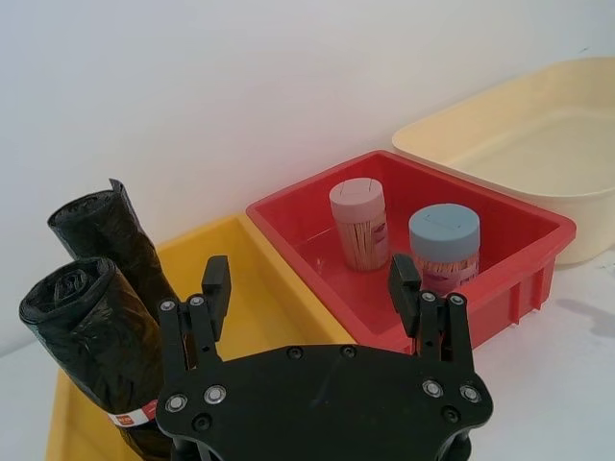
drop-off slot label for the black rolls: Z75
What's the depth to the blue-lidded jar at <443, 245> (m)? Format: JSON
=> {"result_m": 0.264}
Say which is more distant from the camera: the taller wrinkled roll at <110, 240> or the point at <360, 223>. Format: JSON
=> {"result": "point at <360, 223>"}
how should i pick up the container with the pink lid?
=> upright, gripping it by the sides
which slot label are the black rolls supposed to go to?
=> Z75
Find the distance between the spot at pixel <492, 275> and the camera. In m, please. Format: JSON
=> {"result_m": 0.247}
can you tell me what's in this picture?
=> a black gripper is in front of a yellow bin with two black plastic rolls, a red bin holding two small lidded containers, and a cream-coloured tub, all against a white wall.
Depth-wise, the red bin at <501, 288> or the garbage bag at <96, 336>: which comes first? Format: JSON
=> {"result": "garbage bag"}
